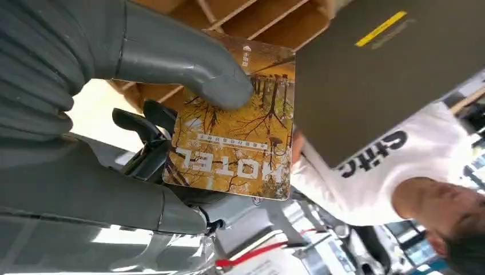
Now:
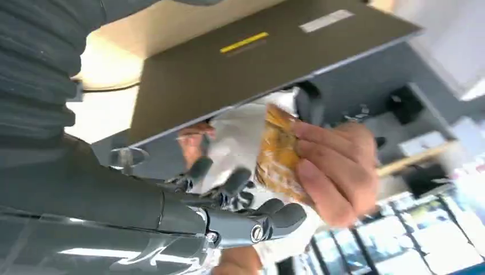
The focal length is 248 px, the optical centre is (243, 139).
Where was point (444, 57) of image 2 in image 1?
out of view
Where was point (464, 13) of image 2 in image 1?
out of view
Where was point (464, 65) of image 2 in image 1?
out of view
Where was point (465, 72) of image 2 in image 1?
out of view
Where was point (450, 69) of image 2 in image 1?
out of view
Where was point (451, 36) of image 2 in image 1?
out of view
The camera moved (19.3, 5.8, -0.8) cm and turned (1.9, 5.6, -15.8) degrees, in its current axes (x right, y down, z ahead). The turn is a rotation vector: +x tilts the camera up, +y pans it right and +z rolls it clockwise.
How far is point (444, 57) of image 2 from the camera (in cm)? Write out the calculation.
Match in image 1: out of view, so can't triangulate
Estimated depth ≈ 46.7 cm
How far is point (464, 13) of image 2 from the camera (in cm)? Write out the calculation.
Match in image 1: out of view, so can't triangulate
Estimated depth ≈ 41.7 cm
